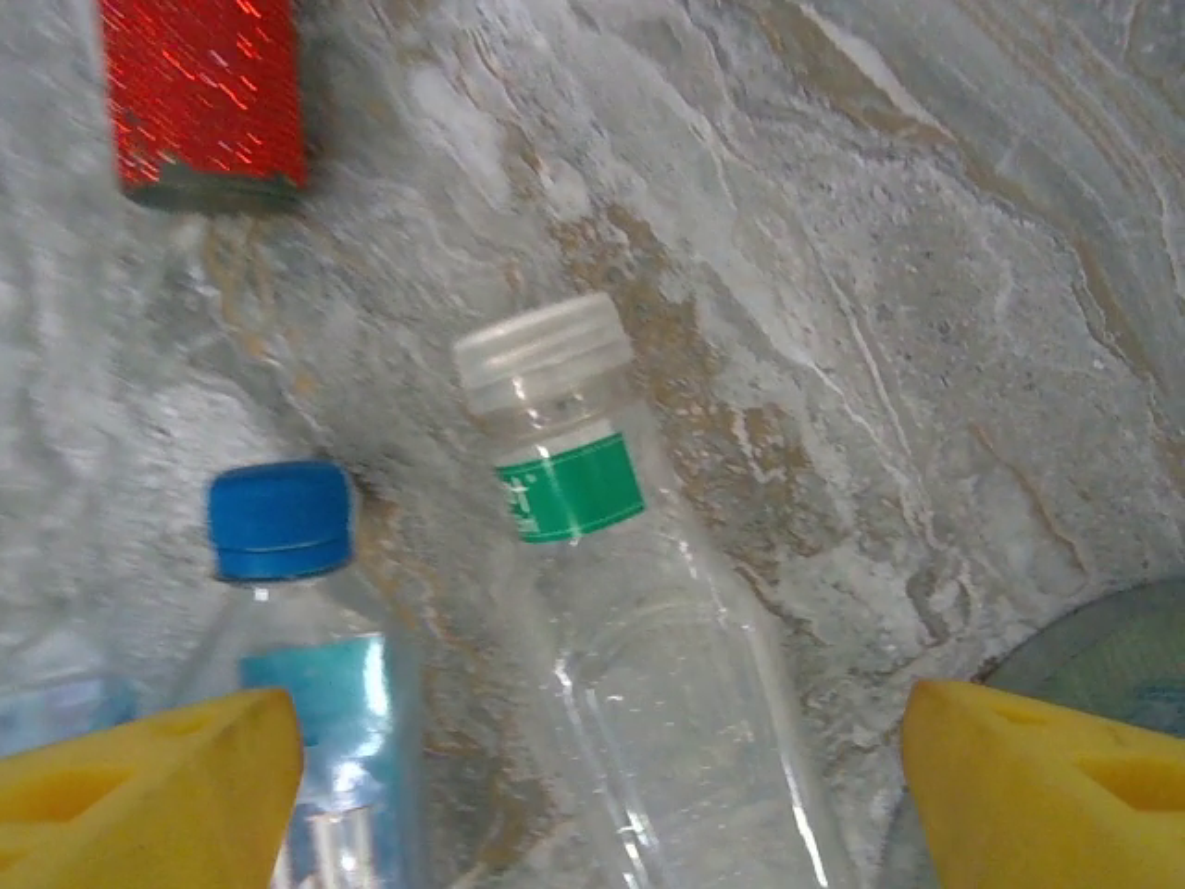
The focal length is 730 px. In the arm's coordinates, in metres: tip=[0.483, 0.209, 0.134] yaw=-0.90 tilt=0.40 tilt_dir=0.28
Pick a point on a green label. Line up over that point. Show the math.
Green label: pixel (578, 491)
Spot straight below the gripper: (537, 543)
Gap right in the image ≈ 0.006 m
Gap up in the image ≈ 0.021 m
Image right, in the arm's axes = (cos(yaw), sin(yaw)) = (cos(-0.90), sin(-0.90)) = (0.622, -0.783)
Image up, in the arm's axes = (-sin(yaw), cos(yaw)) = (0.783, 0.622)
Move = gap right * image right + gap up * image up = 0.006 * (0.622, -0.783) + 0.021 * (0.783, 0.622) = (0.020, 0.008) m
Goal = tip + move = (0.483, 0.209) + (0.020, 0.008) = (0.503, 0.217) m
Distance to move = sqrt(0.020^2 + 0.008^2) = 0.022 m
Lined up already (within 0.02 m)? 0.022 >= 0.02, so no
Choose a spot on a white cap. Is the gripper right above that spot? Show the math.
White cap: pixel (532, 356)
Spot straight below the gripper: (537, 543)
Gap right in the image ≈ -0.003 m
Gap up in the image ≈ 0.049 m
Image right, in the arm's axes = (cos(yaw), sin(yaw)) = (cos(-0.90), sin(-0.90)) = (0.622, -0.783)
Image up, in the arm's axes = (-sin(yaw), cos(yaw)) = (0.783, 0.622)
Move = gap right * image right + gap up * image up = -0.003 * (0.622, -0.783) + 0.049 * (0.783, 0.622) = (0.037, 0.033) m
Goal = tip + move = (0.483, 0.209) + (0.037, 0.033) = (0.520, 0.242) m
Distance to move = sqrt(0.037^2 + 0.033^2) = 0.050 m
Lined up (within 0.02 m)? 0.050 >= 0.02, so no
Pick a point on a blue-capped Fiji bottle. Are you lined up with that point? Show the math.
Blue-capped Fiji bottle: pixel (302, 628)
Spot straight below the gripper: (537, 543)
Gap right in the image ≈ -0.065 m
Gap up in the image ≈ -0.020 m
Image right, in the arm's axes = (cos(yaw), sin(yaw)) = (cos(-0.90), sin(-0.90)) = (0.622, -0.783)
Image up, in the arm's axes = (-sin(yaw), cos(yaw)) = (0.783, 0.622)
Move = gap right * image right + gap up * image up = -0.065 * (0.622, -0.783) + (-0.020) * (0.783, 0.622) = (-0.056, 0.038) m
Goal = tip + move = (0.483, 0.209) + (-0.056, 0.038) = (0.427, 0.247) m
Distance to move = sqrt((-0.056)^2 + 0.038^2) = 0.068 m
Lined up (within 0.02 m)? 0.068 >= 0.02, so no
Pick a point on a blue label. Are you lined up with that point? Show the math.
Blue label: pixel (352, 832)
Spot straight below the gripper: (537, 543)
Gap right in the image ≈ -0.055 m
Gap up in the image ≈ -0.082 m
Image right, in the arm's axes = (cos(yaw), sin(yaw)) = (cos(-0.90), sin(-0.90)) = (0.622, -0.783)
Image up, in the arm's axes = (-sin(yaw), cos(yaw)) = (0.783, 0.622)
Move = gap right * image right + gap up * image up = -0.055 * (0.622, -0.783) + (-0.082) * (0.783, 0.622) = (-0.098, -0.008) m
Goal = tip + move = (0.483, 0.209) + (-0.098, -0.008) = (0.385, 0.201) m
Distance to move = sqrt((-0.098)^2 + (-0.008)^2) = 0.098 m
Lined up (within 0.02 m)? 0.098 >= 0.02, so no
